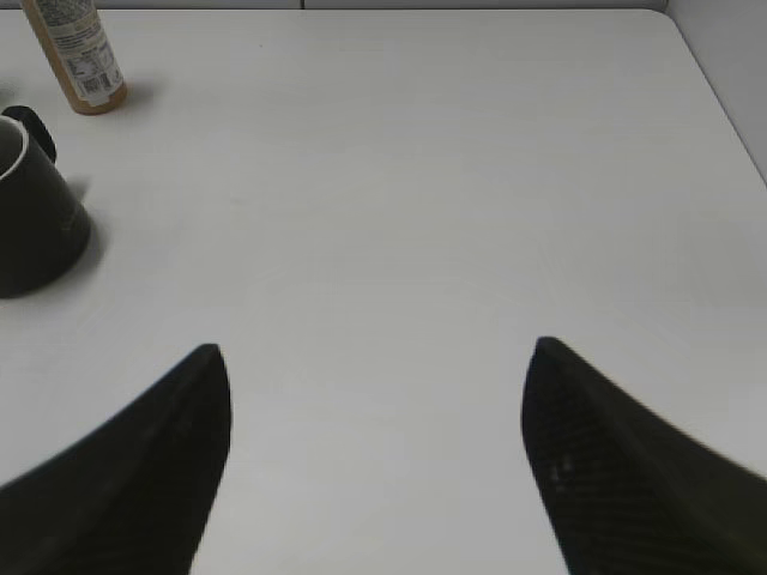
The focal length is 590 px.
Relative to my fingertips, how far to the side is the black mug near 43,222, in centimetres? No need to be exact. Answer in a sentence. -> The arm's lateral step to align the jaws with the black mug near 43,222 is 21 centimetres to the left.
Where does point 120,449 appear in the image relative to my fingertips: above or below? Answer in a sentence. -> In the image, point 120,449 is below the fingertips.
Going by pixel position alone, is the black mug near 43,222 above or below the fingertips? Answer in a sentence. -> In the camera image, the black mug near 43,222 is above the fingertips.
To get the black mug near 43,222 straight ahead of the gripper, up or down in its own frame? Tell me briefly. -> You'd move down.
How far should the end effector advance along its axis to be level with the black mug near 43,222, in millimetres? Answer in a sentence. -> Along where the gripper points, the separation between its tips and the black mug near 43,222 is 258 millimetres.
